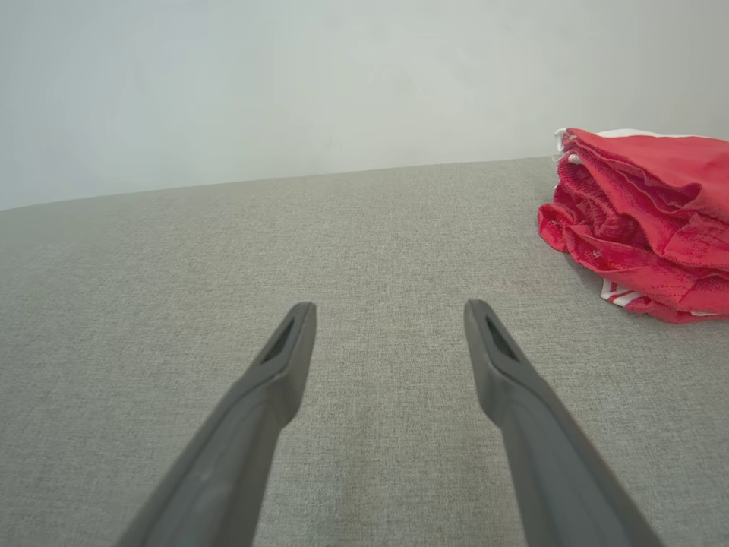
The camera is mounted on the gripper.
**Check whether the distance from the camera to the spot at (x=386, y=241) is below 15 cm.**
nope

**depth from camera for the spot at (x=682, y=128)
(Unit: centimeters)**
about 55.0 cm

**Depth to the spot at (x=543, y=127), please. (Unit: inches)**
about 22.8 in

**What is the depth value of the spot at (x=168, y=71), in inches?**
about 23.9 in

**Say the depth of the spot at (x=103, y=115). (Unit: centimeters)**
about 65.2 cm

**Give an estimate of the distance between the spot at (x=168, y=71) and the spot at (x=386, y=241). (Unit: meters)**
about 0.521 m

